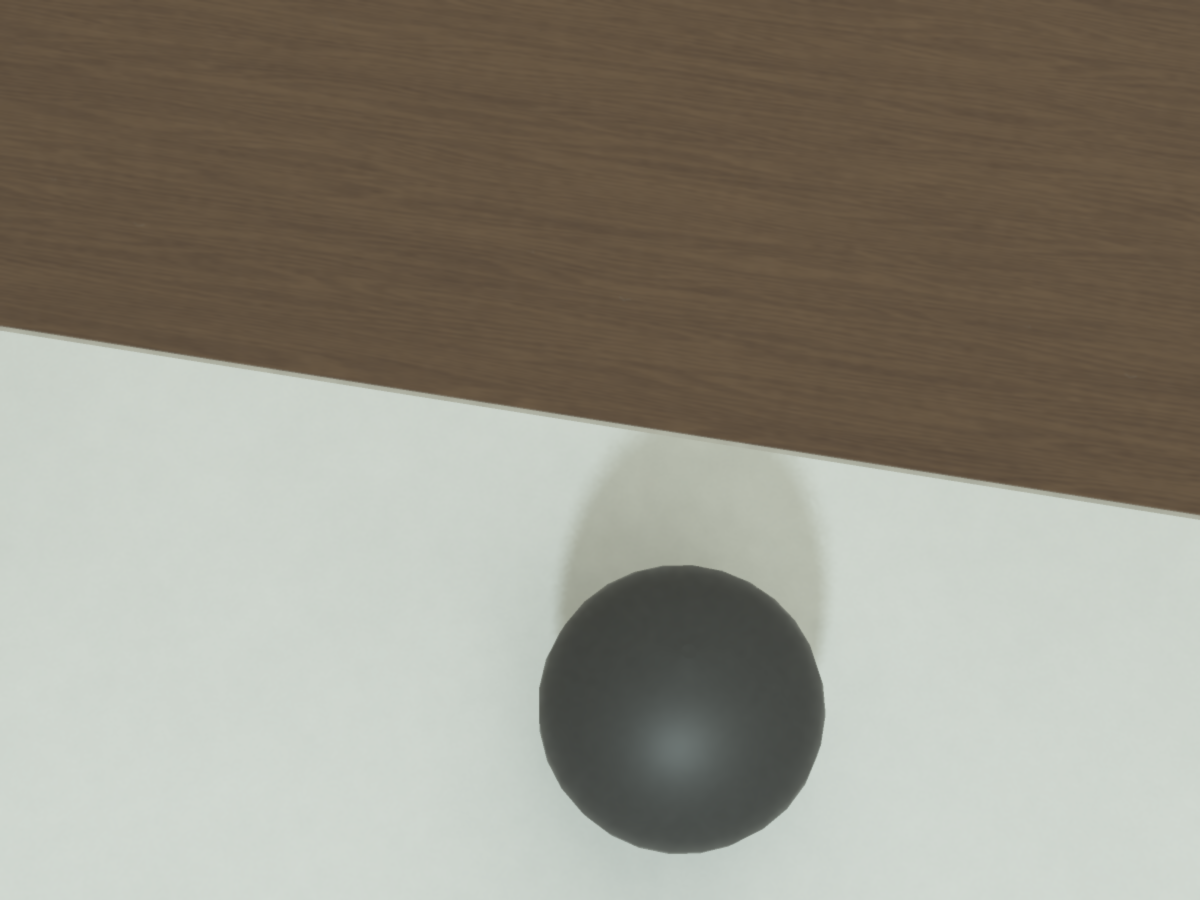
Please tell me the depth of the point at (x=216, y=389) as seen from the camera. 12.0 inches
What's the depth to the ball near (x=681, y=709)? 9.3 inches
I need the depth offset of the point at (x=808, y=511) relative to the point at (x=590, y=665), please. 2.0 inches
